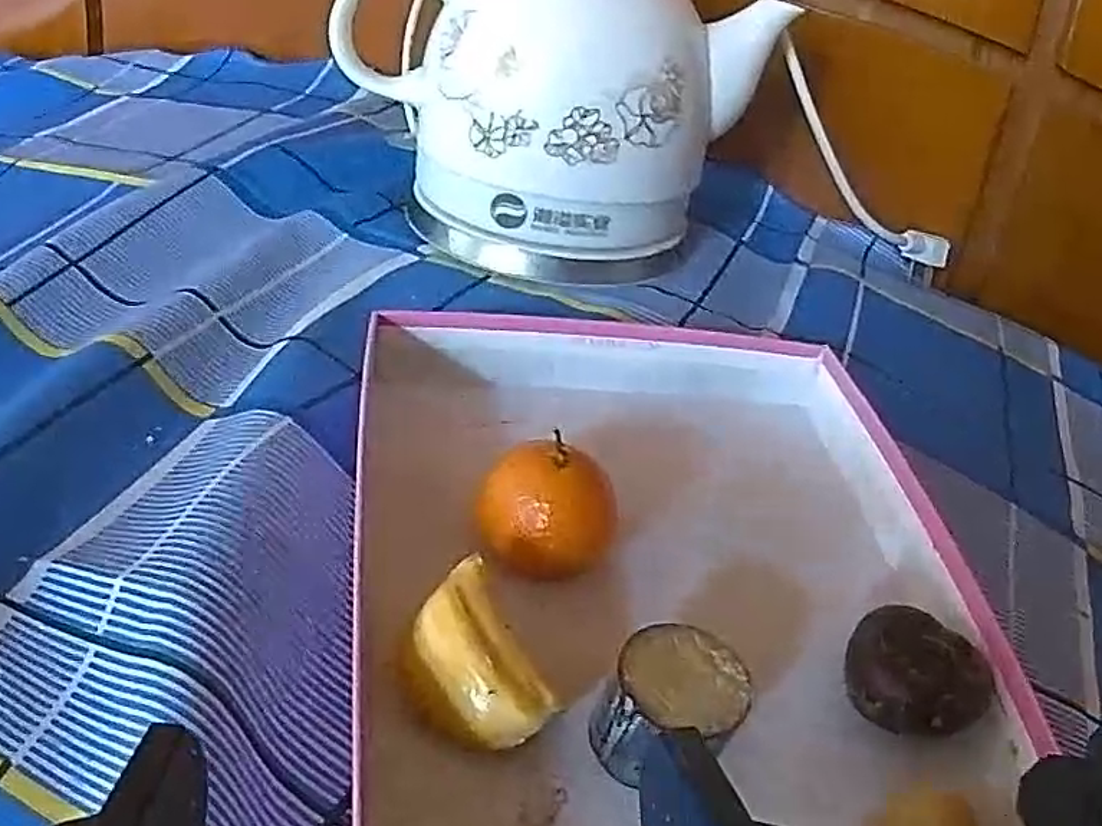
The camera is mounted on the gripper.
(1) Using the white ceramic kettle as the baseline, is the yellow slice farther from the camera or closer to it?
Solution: closer
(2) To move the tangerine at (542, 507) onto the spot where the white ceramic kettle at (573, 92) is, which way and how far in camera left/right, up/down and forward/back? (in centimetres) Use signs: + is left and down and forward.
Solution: [-3.3, -18.2, 10.8]
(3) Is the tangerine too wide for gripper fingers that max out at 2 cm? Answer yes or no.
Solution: Yes.
